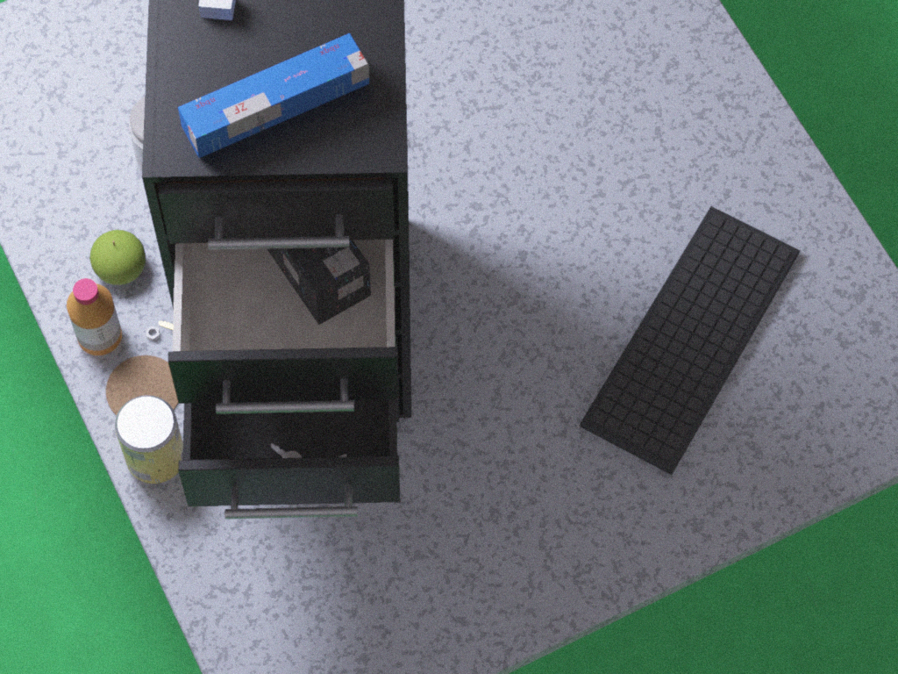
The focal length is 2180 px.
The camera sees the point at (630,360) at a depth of 2.75 m.
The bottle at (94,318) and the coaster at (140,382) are 0.11 m apart.
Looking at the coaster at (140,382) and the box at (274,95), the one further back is the coaster.
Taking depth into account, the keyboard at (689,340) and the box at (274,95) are 0.80 m apart.
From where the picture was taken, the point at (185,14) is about 2.25 m away.
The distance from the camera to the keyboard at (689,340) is 2.76 m.
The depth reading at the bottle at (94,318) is 2.67 m.
